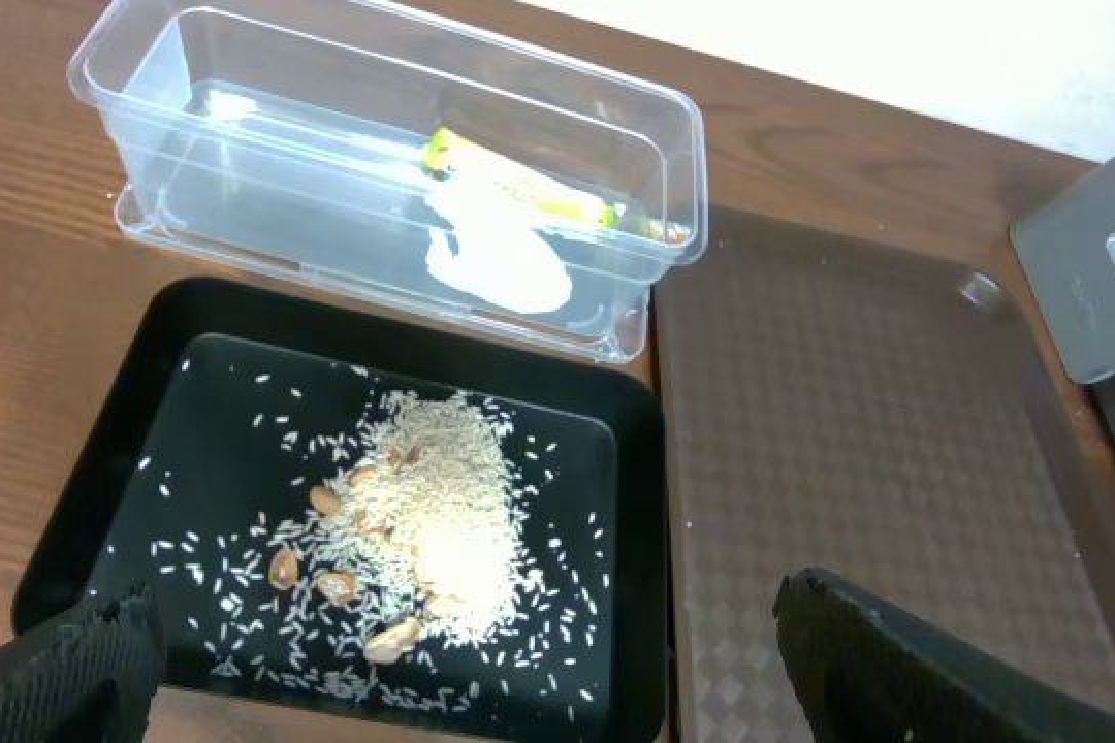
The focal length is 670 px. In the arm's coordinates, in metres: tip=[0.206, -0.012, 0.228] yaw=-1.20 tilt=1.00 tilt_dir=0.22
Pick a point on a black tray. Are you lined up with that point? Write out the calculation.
Black tray: pixel (224, 327)
Where the gripper would land if lowered straight down: (339, 708)
Offset right in the image ≈ -0.081 m
Offset up in the image ≈ 0.185 m
Image right, in the arm's axes = (cos(yaw), sin(yaw)) = (cos(-1.20), sin(-1.20)) = (0.362, -0.932)
Image up, in the arm's axes = (-sin(yaw), cos(yaw)) = (0.932, 0.362)
Move = offset right × image right + offset up × image up = -0.081 × (0.362, -0.932) + 0.185 × (0.932, 0.362) = (0.143, 0.142) m
New position = tip + move = (0.206, -0.012) + (0.143, 0.142) = (0.349, 0.130) m
Distance to move = √(0.143² + 0.142²) = 0.202 m
Lined up (within 0.02 m)? 0.202 ≥ 0.02, so no
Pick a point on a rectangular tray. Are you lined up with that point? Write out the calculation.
Rectangular tray: pixel (880, 463)
Where the gripper would land if lowered straight down: (339, 708)
Offset right in the image ≈ 0.324 m
Offset up in the image ≈ 0.143 m
Image right, in the arm's axes = (cos(yaw), sin(yaw)) = (cos(-1.20), sin(-1.20)) = (0.362, -0.932)
Image up, in the arm's axes = (-sin(yaw), cos(yaw)) = (0.932, 0.362)
Move = offset right × image right + offset up × image up = 0.324 × (0.362, -0.932) + 0.143 × (0.932, 0.362) = (0.251, -0.250) m
New position = tip + move = (0.206, -0.012) + (0.251, -0.250) = (0.457, -0.262) m
Distance to move = √(0.251² + (-0.250)²) = 0.354 m
Lined up (within 0.02 m)? 0.354 ≥ 0.02, so no
